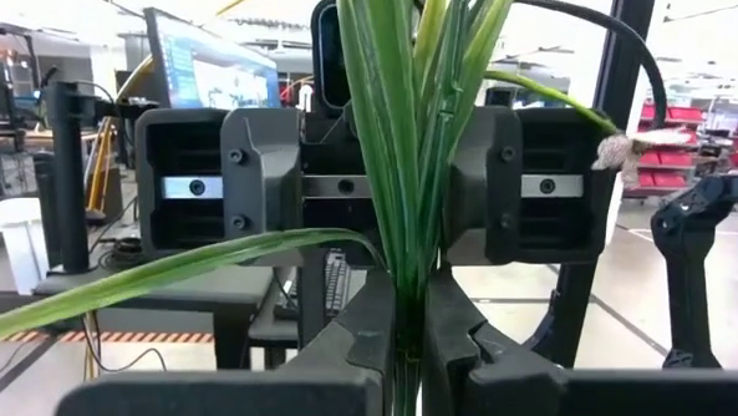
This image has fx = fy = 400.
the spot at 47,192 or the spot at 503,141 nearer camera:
the spot at 503,141
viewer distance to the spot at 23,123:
3.5 m
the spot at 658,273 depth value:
3.6 m
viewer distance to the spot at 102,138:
0.9 m
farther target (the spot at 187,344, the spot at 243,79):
the spot at 187,344
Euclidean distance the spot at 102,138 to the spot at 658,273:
4.2 m
